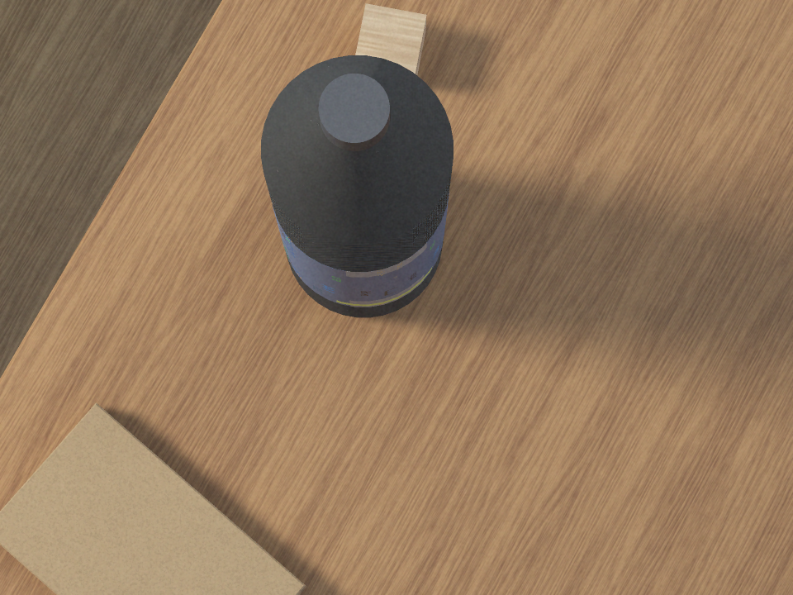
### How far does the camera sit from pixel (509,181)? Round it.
125 cm

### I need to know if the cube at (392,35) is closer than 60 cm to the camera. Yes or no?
no

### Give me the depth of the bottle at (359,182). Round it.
97 cm

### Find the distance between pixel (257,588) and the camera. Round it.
119 cm

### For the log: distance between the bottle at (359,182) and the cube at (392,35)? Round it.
27 cm

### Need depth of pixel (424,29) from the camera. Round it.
123 cm

